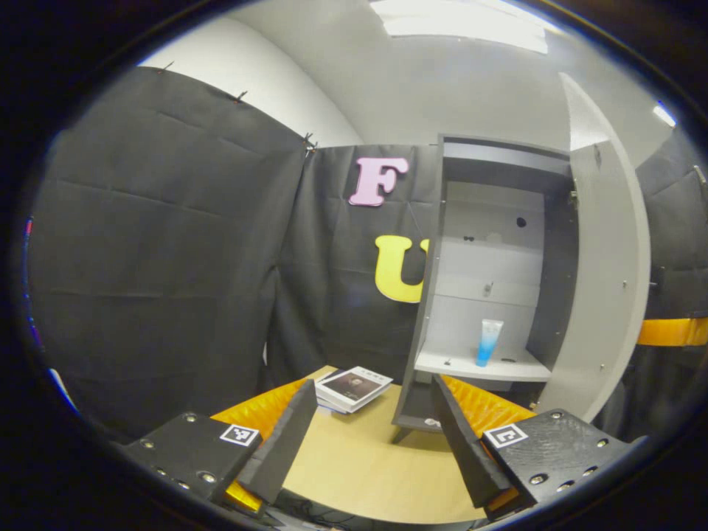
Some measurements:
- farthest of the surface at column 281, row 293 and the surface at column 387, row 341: The surface at column 281, row 293
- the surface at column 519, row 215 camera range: 0.711m
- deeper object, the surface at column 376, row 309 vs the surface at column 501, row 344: The surface at column 376, row 309
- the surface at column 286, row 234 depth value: 1.313m
